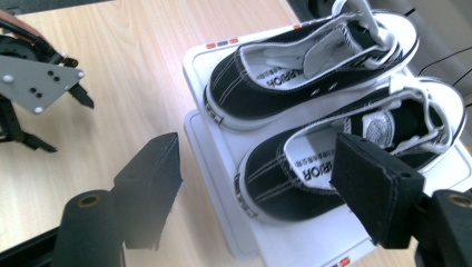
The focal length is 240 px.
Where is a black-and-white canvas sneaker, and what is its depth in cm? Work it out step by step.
Location: (409, 117)
Edge pixels: (240, 205), (461, 99)
Span in pixels = √((461 − 240)² + (205 − 99)²) = 245 px
Real span ≈ 20.8 cm
Distance = focal length × real span ÷ span in pixels = 240 × 20.8 ÷ 245 = 20.4 cm
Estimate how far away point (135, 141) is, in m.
0.37
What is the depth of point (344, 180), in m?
0.09
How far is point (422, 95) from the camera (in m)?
0.19
